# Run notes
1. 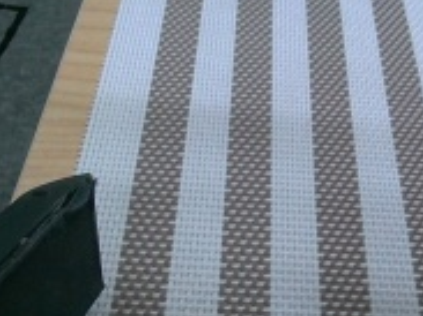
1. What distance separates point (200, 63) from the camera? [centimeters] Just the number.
15.0
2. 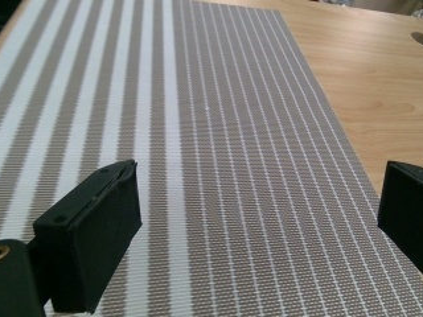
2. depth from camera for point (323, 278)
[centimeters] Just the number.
17.1
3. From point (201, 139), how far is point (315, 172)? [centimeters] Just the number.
9.4
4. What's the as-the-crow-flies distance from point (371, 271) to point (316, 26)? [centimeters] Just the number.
33.7
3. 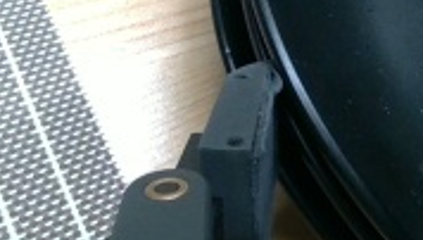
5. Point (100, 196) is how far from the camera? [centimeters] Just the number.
13.1
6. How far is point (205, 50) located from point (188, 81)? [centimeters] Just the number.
1.2
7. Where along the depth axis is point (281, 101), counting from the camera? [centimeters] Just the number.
9.5
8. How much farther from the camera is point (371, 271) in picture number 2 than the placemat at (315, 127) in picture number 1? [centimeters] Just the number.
4.1
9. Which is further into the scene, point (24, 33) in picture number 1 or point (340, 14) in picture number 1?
point (24, 33) in picture number 1
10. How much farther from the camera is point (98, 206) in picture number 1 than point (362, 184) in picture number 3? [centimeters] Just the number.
3.6
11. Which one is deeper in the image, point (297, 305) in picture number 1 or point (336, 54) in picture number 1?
point (336, 54) in picture number 1
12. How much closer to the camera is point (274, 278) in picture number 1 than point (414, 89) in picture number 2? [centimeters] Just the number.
21.5
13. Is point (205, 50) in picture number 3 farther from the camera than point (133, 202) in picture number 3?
Yep
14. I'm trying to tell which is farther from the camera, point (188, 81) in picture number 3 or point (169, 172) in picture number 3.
point (188, 81) in picture number 3
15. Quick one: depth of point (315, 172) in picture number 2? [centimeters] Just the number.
22.3
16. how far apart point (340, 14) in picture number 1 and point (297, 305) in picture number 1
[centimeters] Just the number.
9.9
